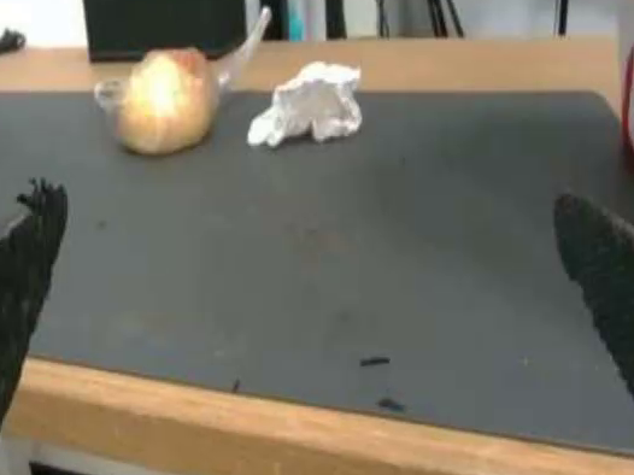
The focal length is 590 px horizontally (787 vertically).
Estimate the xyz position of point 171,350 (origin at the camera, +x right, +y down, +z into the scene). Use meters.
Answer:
(-0.067, 0.039, 0.266)

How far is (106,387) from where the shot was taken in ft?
0.814

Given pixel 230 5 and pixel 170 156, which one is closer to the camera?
pixel 170 156

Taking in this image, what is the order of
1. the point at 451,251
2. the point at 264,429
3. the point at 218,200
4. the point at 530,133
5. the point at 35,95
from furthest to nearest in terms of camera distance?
1. the point at 35,95
2. the point at 530,133
3. the point at 218,200
4. the point at 451,251
5. the point at 264,429

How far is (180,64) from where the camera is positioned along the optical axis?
47.0 centimetres

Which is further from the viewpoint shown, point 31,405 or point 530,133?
point 530,133

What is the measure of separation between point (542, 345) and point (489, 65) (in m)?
0.448

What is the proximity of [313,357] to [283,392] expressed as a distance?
0.022 m

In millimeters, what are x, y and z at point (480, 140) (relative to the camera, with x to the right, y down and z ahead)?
(126, -57, 468)

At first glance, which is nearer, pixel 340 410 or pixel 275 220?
pixel 340 410

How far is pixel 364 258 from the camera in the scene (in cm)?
32.6

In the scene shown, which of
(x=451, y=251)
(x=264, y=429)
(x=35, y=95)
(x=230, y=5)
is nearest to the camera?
(x=264, y=429)

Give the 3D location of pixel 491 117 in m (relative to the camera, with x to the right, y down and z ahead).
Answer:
(0.147, -0.077, 0.510)

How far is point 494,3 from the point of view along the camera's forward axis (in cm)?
293.3

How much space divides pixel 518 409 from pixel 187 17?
70.0 cm

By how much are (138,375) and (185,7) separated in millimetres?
638

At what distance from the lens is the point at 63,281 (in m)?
0.316

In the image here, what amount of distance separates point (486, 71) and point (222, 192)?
1.184 ft

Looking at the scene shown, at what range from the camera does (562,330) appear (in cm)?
26.8

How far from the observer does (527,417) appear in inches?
8.95

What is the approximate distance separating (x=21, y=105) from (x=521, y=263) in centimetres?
55.8

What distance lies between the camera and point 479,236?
1.114 feet

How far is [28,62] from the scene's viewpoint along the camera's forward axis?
84.8cm
